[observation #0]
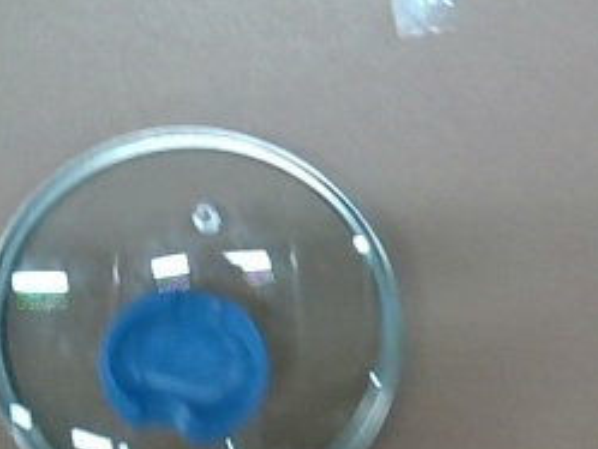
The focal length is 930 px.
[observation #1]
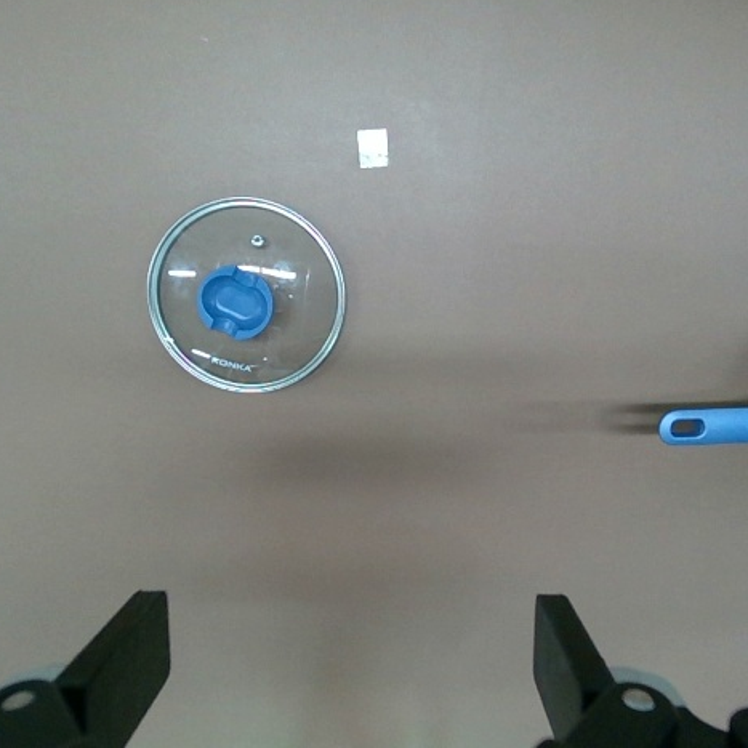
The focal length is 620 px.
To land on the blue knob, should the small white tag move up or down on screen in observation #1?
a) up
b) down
b) down
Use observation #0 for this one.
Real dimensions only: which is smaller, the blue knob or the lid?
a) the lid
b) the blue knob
b) the blue knob
